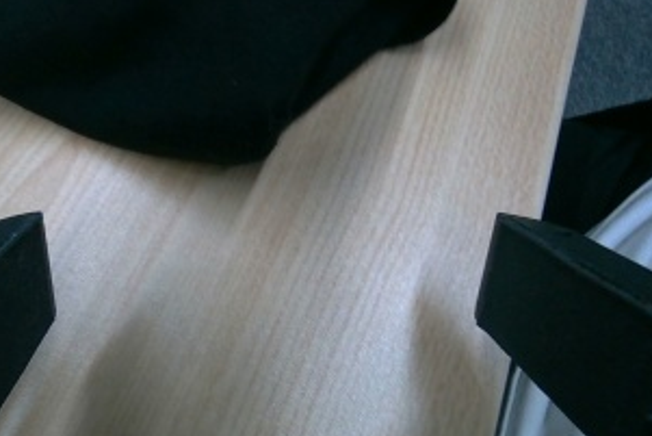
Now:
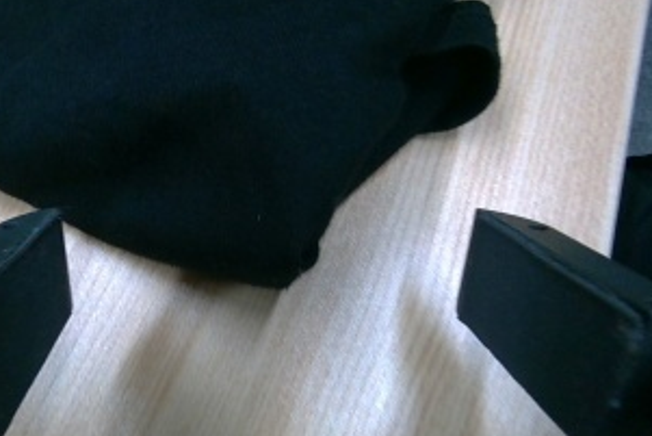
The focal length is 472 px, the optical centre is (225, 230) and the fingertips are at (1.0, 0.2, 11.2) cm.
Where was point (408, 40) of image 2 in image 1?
out of view
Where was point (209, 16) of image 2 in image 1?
out of view
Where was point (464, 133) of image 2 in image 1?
[428, 47]
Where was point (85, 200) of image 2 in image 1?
[73, 93]
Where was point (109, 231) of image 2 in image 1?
[95, 127]
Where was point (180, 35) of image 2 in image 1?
out of view
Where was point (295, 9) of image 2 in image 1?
out of view
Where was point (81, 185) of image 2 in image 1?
[69, 82]
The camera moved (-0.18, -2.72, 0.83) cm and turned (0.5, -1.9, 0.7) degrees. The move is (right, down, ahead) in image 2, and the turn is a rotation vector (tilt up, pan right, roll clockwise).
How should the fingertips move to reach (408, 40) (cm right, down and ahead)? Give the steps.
Match in image 1: out of view, so can't triangulate
Estimated depth ≈ 11.8 cm
Right of the camera = (x − centre x) × depth / focal length = (408 − 225) × 11.8 / 472 = 4.6 cm
Down from the camera = (y − centre y) × depth / focal length = (40 − 230) × 11.8 / 472 = -4.8 cm
Offset = (right, down, depth) − fingertips = (4.6, -4.8, 11.8) − (1.0, 0.2, 11.2) = (3.6, -5.0, 0.6) cm
Would the fingertips close on that exact spot? no
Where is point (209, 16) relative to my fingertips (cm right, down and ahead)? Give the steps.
Match in image 1: out of view, so can't triangulate
Estimated depth ≈ 12.0 cm
Right of the camera = (x − centre x) × depth / focal length = (209 − 225) × 12.0 / 472 = -0.4 cm
Down from the camera = (y − centre y) × depth / focal length = (16 − 230) × 12.0 / 472 = -5.4 cm
Offset = (right, down, depth) − fingertips = (-0.4, -5.4, 12.0) − (1.0, 0.2, 11.2) = (-1.4, -5.6, 0.8) cm
Would the fingertips close on that exact spot? no
